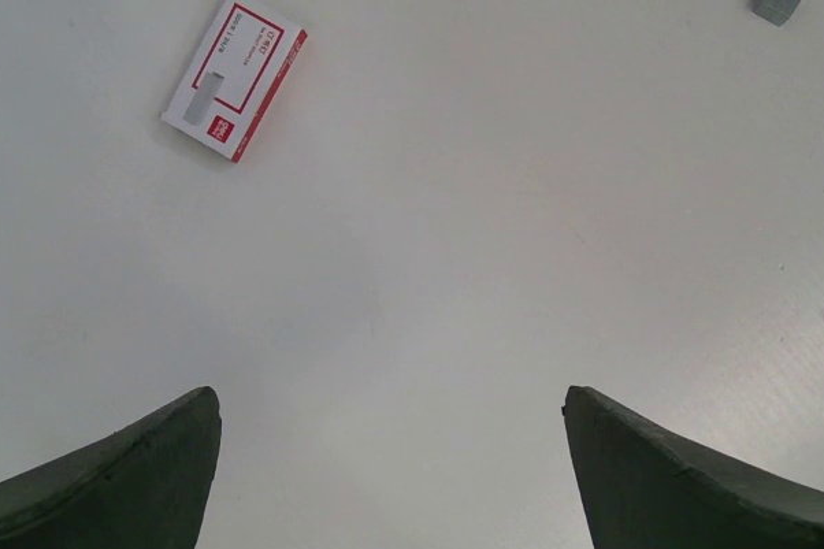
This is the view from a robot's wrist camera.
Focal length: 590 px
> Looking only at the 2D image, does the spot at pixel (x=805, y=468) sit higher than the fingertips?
no
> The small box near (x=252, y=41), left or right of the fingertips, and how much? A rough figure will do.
left by 6 centimetres
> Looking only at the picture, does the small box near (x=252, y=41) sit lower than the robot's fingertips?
no
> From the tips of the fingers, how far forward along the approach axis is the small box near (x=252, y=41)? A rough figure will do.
19 centimetres
